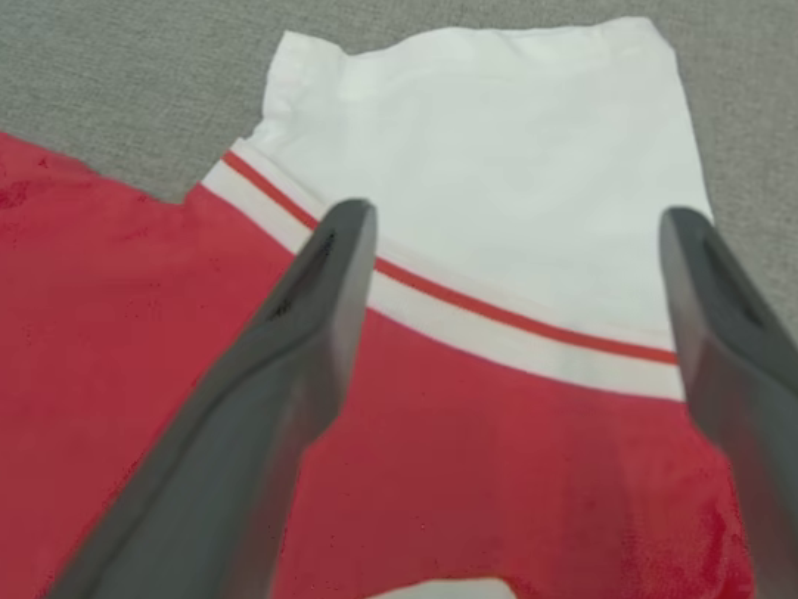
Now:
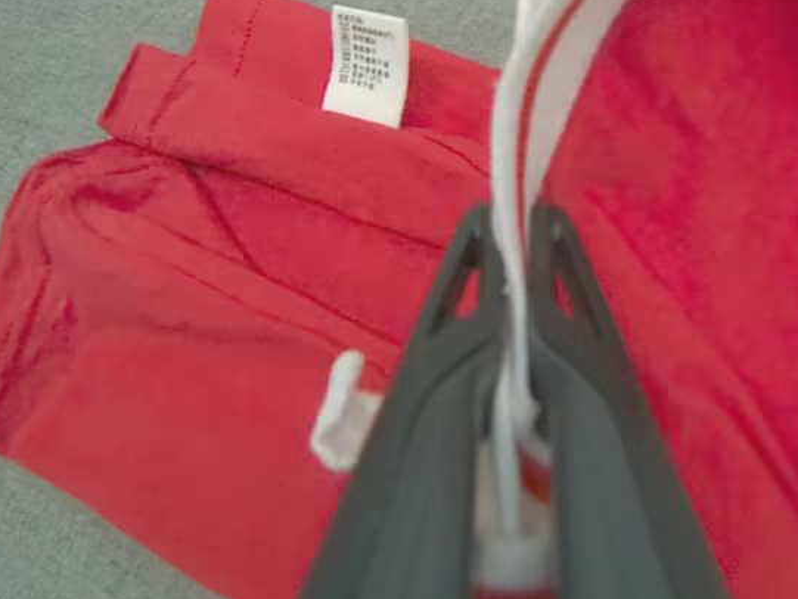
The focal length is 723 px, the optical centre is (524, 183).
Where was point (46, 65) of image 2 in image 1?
out of view
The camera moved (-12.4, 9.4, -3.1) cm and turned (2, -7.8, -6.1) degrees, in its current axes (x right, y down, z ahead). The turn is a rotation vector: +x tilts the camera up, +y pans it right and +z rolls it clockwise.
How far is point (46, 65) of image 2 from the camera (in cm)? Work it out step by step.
Same point in image 1: out of view, so can't triangulate
Depth ≈ 25.1 cm
